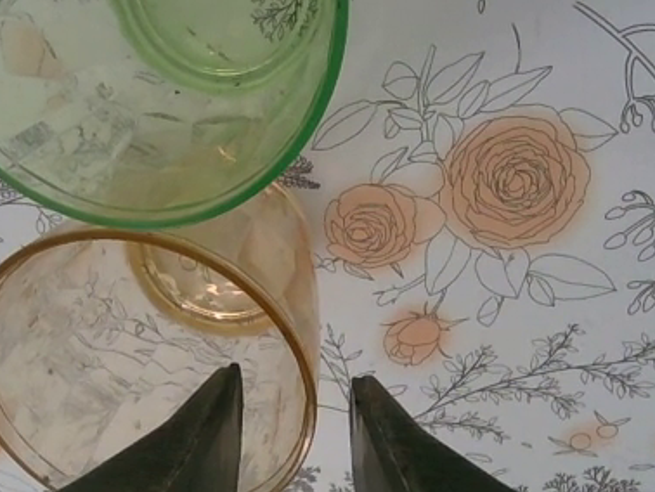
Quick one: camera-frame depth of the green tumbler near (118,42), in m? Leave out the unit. 0.182
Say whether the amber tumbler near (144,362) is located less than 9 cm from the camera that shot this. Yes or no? no
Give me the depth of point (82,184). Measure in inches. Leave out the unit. 4.9
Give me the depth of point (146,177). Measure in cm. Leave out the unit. 13.1
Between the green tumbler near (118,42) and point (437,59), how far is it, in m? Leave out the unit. 0.084
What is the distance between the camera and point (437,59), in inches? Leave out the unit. 7.1
